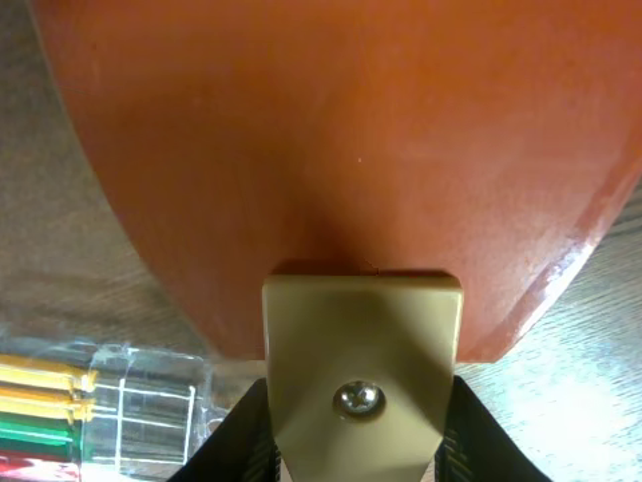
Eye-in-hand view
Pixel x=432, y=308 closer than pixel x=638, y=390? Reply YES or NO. YES
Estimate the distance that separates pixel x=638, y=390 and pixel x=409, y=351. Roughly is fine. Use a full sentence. The distance separating pixel x=638, y=390 and pixel x=409, y=351 is roughly 20 cm.
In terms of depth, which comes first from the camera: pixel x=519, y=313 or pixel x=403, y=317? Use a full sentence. Between pixel x=403, y=317 and pixel x=519, y=313, the nearer to the camera turns out to be pixel x=403, y=317.
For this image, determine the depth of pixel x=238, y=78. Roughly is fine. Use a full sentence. By my estimate, pixel x=238, y=78 is 18 cm from the camera.
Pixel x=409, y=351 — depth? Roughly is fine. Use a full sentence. The distance between the lens and pixel x=409, y=351 is 8 cm.
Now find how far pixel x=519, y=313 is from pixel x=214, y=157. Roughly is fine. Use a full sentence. Going straight from pixel x=214, y=157 to pixel x=519, y=313 covers 16 cm.
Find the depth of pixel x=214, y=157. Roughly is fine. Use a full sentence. Relative to the camera, pixel x=214, y=157 sits at a depth of 19 cm.
